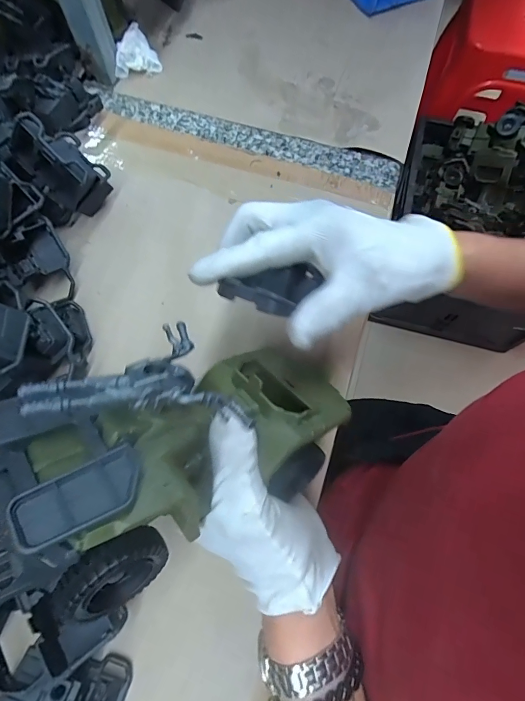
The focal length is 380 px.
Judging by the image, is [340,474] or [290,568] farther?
[340,474]

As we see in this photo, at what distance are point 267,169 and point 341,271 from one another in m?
0.233

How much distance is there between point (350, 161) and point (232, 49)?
253 millimetres

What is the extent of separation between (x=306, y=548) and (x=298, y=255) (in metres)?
0.166

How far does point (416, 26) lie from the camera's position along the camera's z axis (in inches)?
20.89

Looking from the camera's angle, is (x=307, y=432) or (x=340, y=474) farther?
(x=340, y=474)

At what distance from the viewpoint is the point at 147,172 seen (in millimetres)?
397

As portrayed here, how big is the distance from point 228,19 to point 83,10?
0.218 metres

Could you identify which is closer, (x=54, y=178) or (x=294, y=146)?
(x=54, y=178)

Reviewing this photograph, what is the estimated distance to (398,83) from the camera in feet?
1.923

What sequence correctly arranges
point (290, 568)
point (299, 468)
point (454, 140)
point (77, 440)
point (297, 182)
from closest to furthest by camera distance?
1. point (77, 440)
2. point (290, 568)
3. point (299, 468)
4. point (297, 182)
5. point (454, 140)

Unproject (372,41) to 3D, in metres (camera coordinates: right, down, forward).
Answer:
(0.154, -0.433, 0.532)

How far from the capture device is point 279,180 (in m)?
0.394

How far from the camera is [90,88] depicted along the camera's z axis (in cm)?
45.8

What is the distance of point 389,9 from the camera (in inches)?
19.64

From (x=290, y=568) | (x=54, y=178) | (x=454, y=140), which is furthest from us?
(x=454, y=140)

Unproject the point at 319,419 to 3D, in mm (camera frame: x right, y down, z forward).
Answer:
(33, 39, 219)

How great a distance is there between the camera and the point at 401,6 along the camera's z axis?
1.645 feet

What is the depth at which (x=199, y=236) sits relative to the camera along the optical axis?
378 mm

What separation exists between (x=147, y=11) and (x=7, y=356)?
0.509 meters

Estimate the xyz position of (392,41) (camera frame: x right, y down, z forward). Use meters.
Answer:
(0.184, -0.437, 0.538)

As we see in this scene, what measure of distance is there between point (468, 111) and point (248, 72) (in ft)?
3.849

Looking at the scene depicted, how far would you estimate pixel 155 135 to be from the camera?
0.417 meters
